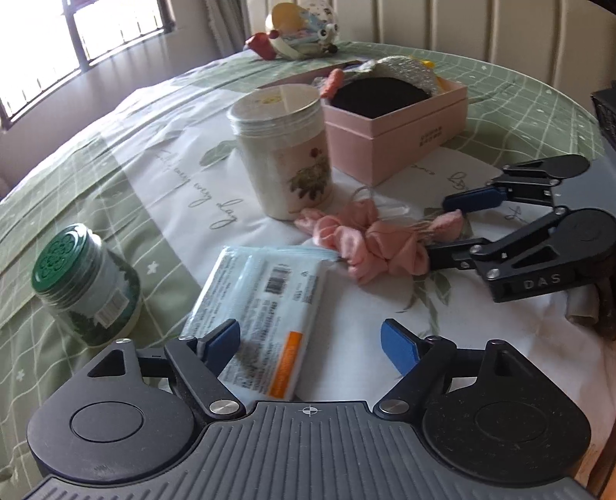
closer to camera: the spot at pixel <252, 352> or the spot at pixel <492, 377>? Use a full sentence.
Between the spot at pixel <252, 352> and the spot at pixel <492, 377>, the lens is nearest to the spot at pixel <492, 377>.

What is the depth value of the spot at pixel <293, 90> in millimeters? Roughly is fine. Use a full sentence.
By my estimate, the spot at pixel <293, 90> is 207mm from the camera.

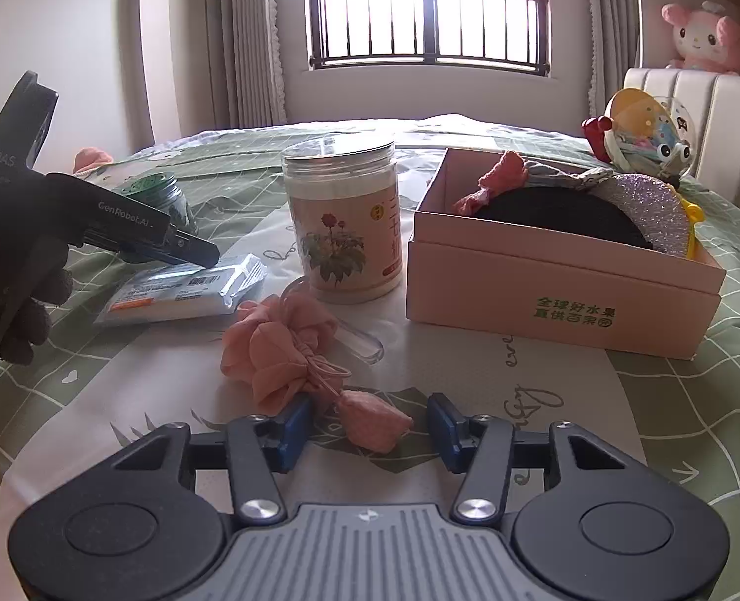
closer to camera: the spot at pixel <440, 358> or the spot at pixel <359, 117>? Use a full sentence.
Between the spot at pixel <440, 358> and the spot at pixel <359, 117>, the lens is nearest to the spot at pixel <440, 358>.

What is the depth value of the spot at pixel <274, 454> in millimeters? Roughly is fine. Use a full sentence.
By my estimate, the spot at pixel <274, 454> is 89mm from the camera.

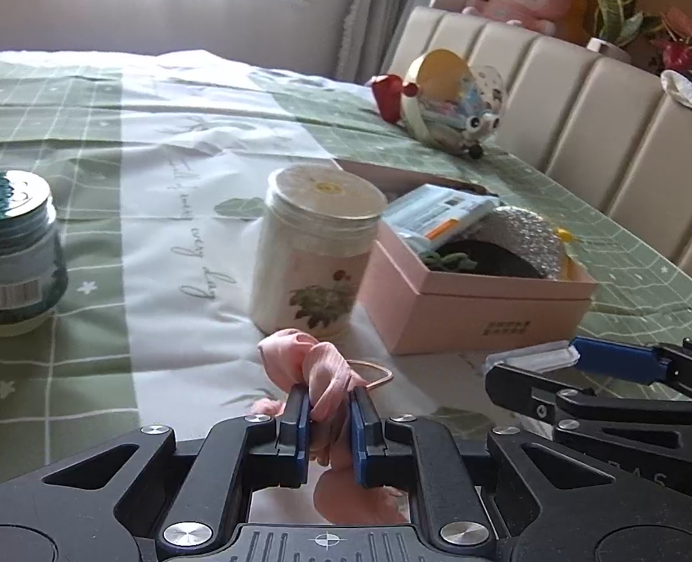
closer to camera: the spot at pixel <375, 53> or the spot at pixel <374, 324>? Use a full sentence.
Between the spot at pixel <375, 53> and the spot at pixel <374, 324>, the lens is nearest to the spot at pixel <374, 324>.

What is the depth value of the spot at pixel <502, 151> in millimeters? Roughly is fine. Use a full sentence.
By my estimate, the spot at pixel <502, 151> is 1031mm from the camera.

